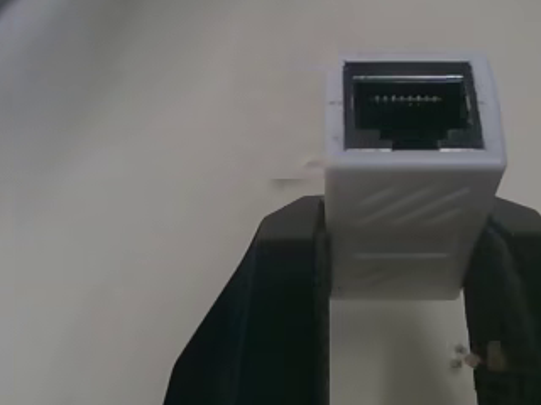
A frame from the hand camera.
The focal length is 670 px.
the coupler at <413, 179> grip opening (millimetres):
20
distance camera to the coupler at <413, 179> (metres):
0.08
